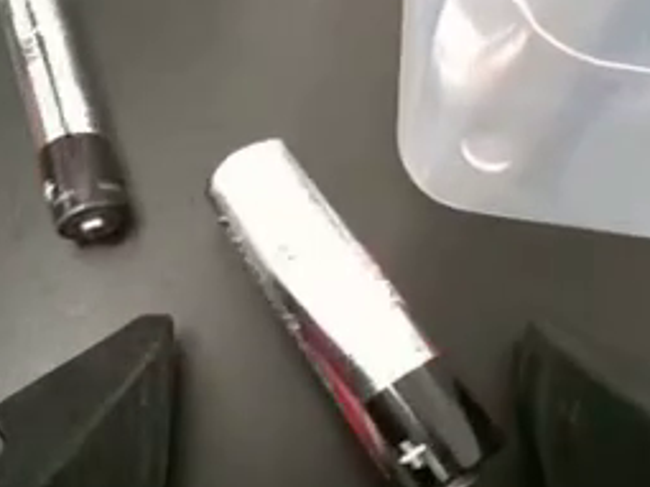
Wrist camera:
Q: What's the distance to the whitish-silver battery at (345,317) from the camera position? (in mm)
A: 100 mm.
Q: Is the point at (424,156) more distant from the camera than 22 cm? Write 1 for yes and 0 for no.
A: 0
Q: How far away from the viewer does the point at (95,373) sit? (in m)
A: It's roughly 0.085 m from the lens.
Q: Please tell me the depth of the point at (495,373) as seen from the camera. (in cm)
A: About 10.6 cm.
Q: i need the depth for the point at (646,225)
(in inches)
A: The depth is 4.4 in.
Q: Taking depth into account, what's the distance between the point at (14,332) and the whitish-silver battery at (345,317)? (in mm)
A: They're about 42 mm apart.
